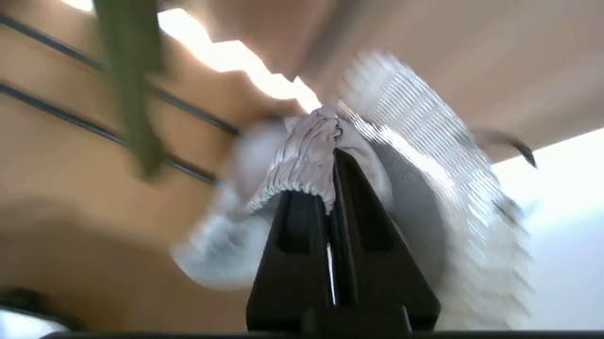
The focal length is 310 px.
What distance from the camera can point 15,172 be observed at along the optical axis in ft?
2.07

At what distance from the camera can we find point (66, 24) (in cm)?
72.5

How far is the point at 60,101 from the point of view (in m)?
0.69

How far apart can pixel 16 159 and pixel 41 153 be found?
0.04 metres

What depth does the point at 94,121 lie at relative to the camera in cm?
70.0

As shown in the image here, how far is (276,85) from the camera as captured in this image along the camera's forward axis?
0.89m

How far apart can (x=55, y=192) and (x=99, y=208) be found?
9.2cm

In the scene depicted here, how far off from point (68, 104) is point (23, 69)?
119 millimetres

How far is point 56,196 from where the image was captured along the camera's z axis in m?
0.65

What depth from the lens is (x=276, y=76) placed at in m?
0.89

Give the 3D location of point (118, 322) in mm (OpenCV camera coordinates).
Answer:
(-383, 320, 633)

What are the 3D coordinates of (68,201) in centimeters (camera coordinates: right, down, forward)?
(-50.2, 6.9, 65.1)

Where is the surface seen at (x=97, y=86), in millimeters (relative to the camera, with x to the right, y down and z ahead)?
(-485, -200, 721)

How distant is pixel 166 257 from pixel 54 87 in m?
0.47

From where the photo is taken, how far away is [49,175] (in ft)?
2.13

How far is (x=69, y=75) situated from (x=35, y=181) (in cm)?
25.3

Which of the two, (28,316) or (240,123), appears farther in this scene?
(240,123)

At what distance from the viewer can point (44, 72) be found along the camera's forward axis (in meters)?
0.69

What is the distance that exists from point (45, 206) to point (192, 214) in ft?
0.97
